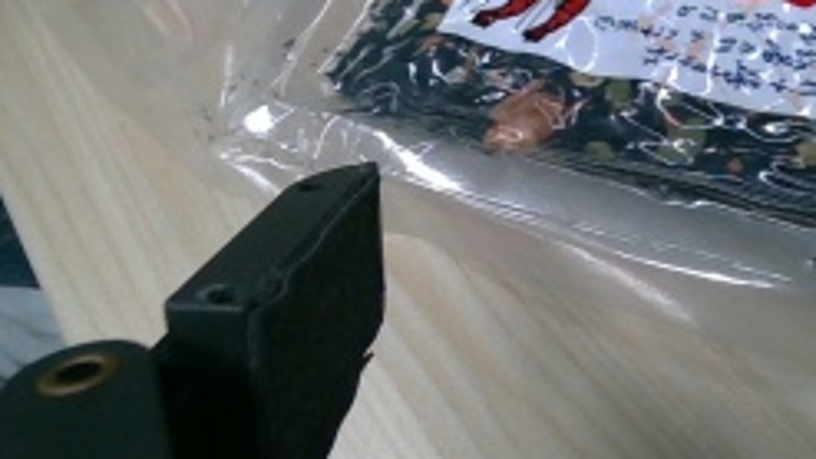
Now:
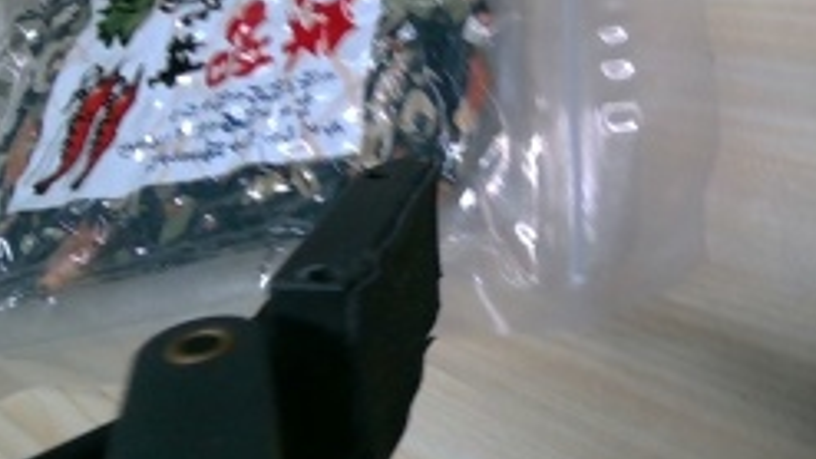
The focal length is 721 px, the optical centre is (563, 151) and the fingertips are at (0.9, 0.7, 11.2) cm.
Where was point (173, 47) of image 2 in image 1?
out of view
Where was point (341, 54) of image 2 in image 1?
out of view
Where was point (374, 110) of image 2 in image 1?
out of view
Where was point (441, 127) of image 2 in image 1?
out of view
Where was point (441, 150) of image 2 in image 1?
out of view
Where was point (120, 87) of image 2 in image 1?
out of view
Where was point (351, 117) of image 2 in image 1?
out of view
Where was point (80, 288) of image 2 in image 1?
[537, 163]
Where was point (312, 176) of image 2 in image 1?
out of view
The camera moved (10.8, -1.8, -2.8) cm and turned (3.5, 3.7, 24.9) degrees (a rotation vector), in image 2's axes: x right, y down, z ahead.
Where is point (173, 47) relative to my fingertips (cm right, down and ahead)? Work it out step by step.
Match in image 1: out of view, so can't triangulate
Estimated depth ≈ 20.4 cm
Right of the camera = (x - centre x) * depth / focal length = (173 - 563) * 20.4 / 721 = -11.0 cm
Down from the camera = (y - centre y) * depth / focal length = (47 - 151) * 20.4 / 721 = -2.9 cm
From the fingertips = (right, down, depth) - fingertips = (-11.0, -2.9, 20.4) - (0.9, 0.7, 11.2) = (-11.9, -3.6, 9.2) cm
Between the fingers? no
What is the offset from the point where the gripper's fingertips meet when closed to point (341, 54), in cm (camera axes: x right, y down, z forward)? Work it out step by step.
Match in image 1: out of view, so can't triangulate
Estimated depth ≈ 17.7 cm
Right of the camera = (x - centre x) * depth / focal length = (341 - 563) * 17.7 / 721 = -5.4 cm
Down from the camera = (y - centre y) * depth / focal length = (54 - 151) * 17.7 / 721 = -2.4 cm
From the fingertips = (right, down, depth) - fingertips = (-5.4, -2.4, 17.7) - (0.9, 0.7, 11.2) = (-6.3, -3.1, 6.5) cm
Between the fingers? no
